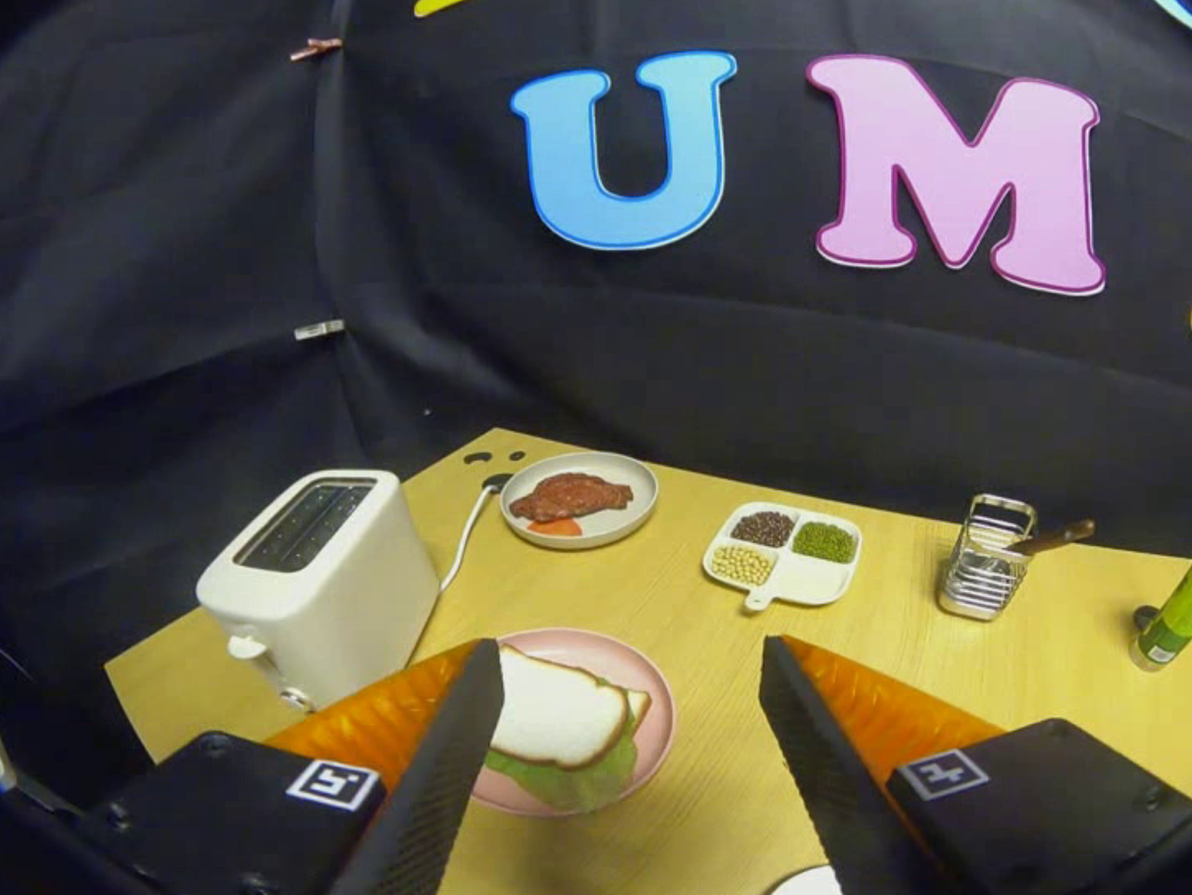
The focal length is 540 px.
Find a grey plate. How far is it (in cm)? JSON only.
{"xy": [628, 510], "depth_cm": 65.4}
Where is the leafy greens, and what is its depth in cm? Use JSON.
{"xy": [571, 779], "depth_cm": 29.6}
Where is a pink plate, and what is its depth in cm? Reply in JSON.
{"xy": [656, 741], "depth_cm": 33.6}
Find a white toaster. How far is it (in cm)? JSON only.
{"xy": [321, 584], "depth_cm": 32.2}
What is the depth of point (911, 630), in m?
0.43
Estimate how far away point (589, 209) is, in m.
0.65
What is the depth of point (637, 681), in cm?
39.2
